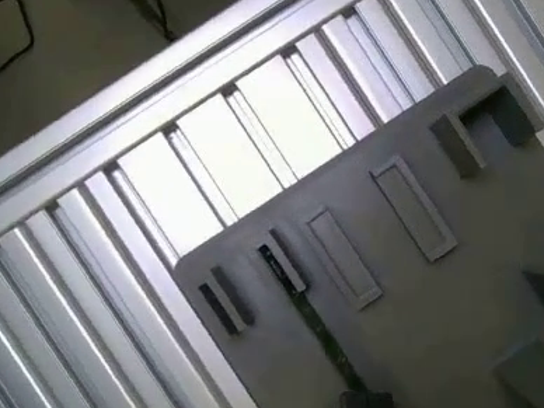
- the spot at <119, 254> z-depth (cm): 31.7
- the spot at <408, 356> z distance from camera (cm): 29.0
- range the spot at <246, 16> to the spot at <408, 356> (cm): 20.9
